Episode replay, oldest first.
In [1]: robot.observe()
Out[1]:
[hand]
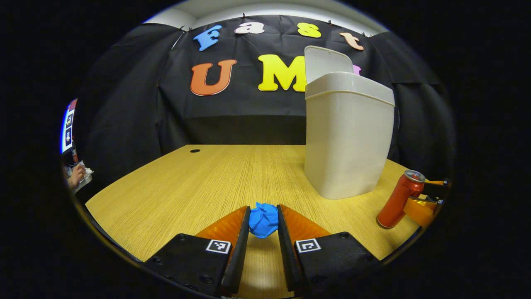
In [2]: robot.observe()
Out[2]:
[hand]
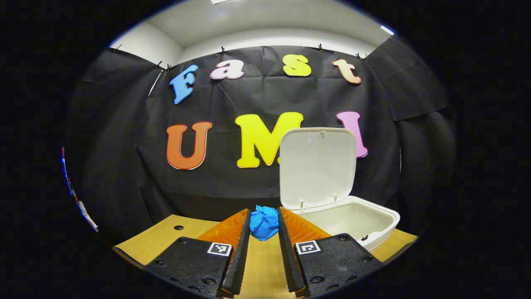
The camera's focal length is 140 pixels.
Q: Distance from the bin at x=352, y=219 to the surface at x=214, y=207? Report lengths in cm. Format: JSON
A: {"result_cm": 58.3}
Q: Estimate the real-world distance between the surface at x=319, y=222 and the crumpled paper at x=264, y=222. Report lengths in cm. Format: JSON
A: {"result_cm": 22.1}
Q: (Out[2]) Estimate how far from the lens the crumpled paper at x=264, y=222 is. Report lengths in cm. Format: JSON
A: {"result_cm": 11.7}
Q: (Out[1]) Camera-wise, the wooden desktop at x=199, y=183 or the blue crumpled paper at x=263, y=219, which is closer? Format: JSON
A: {"result": "blue crumpled paper"}
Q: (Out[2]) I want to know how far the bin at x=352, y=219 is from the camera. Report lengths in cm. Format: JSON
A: {"result_cm": 22.8}
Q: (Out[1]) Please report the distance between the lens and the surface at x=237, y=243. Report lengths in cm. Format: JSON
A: {"result_cm": 7.0}
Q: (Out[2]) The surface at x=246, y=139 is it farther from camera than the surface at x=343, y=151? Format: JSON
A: {"result": true}
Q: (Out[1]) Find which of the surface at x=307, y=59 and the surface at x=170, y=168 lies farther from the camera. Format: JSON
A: {"result": "surface at x=170, y=168"}
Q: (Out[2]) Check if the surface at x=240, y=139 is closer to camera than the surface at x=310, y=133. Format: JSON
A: {"result": false}
